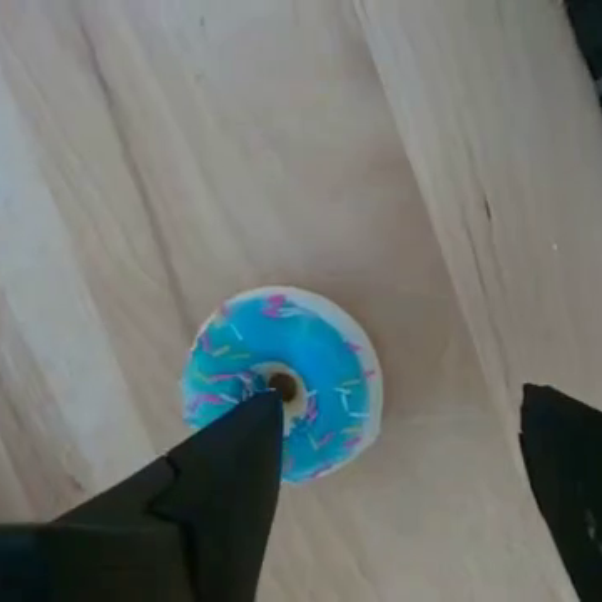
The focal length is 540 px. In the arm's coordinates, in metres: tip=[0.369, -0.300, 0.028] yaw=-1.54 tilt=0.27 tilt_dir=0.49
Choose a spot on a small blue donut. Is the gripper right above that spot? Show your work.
Small blue donut: at (278, 331)
Where the gripper would land: (401, 371)
Error right in the image: about -0.027 m
Error up in the image: about 0.012 m
Image right, in the arm's axes = (cos(yaw), sin(yaw)) = (cos(-1.54), sin(-1.54)) = (0.031, -1.000)
Image up, in the arm's axes = (-sin(yaw), cos(yaw)) = (1.000, 0.031)
Move = error right * image right + error up * image up = -0.027 * (0.031, -1.000) + 0.012 * (1.000, 0.031) = (0.011, 0.027) m
Goal = tip + move = (0.369, -0.300) + (0.011, 0.027) = (0.380, -0.273) m
Distance to move = sqrt(0.011^2 + 0.027^2) = 0.029 m
Lined up (within 0.02 m)? 0.029 >= 0.02, so no
